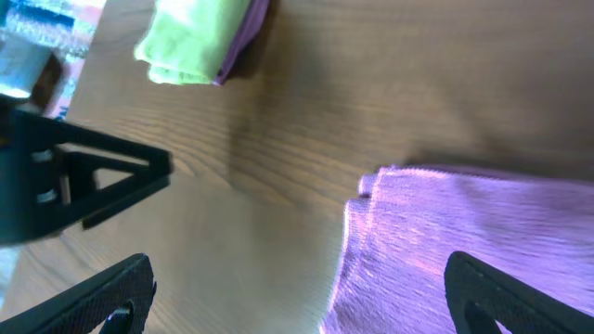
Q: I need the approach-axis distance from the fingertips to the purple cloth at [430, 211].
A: 8.7 centimetres
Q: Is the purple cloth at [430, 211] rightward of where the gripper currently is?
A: Yes
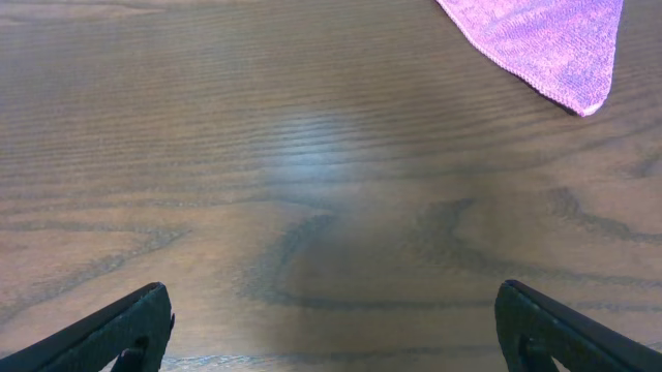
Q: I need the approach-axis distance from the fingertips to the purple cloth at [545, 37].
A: 18.5 centimetres
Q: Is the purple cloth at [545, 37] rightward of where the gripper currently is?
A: Yes
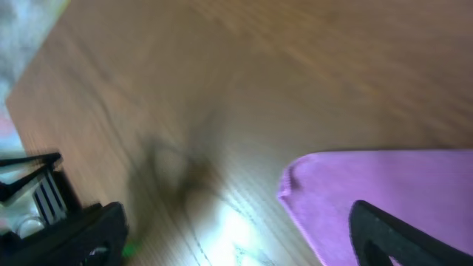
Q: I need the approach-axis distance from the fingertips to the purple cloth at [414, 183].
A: 11.0 centimetres
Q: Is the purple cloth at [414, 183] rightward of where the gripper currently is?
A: Yes
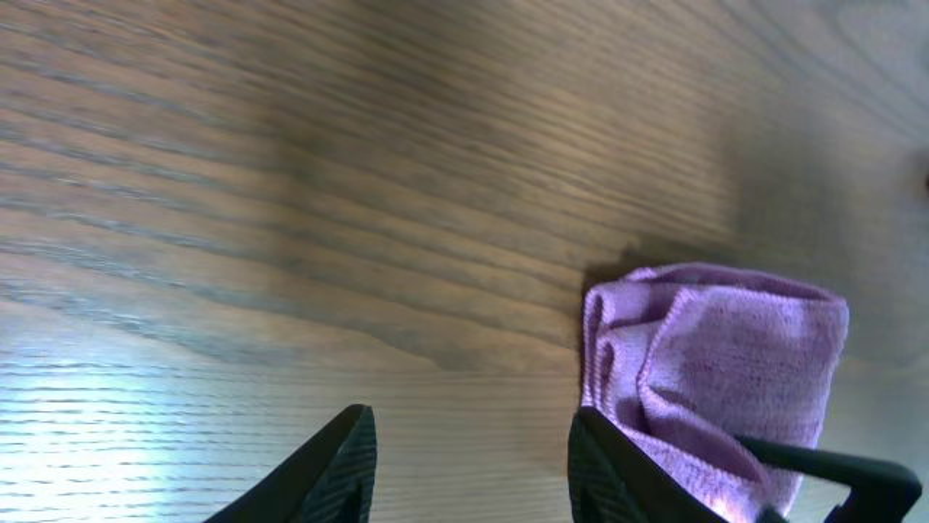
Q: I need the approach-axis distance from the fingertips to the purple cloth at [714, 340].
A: 10.7 centimetres
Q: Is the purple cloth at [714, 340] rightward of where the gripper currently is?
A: Yes
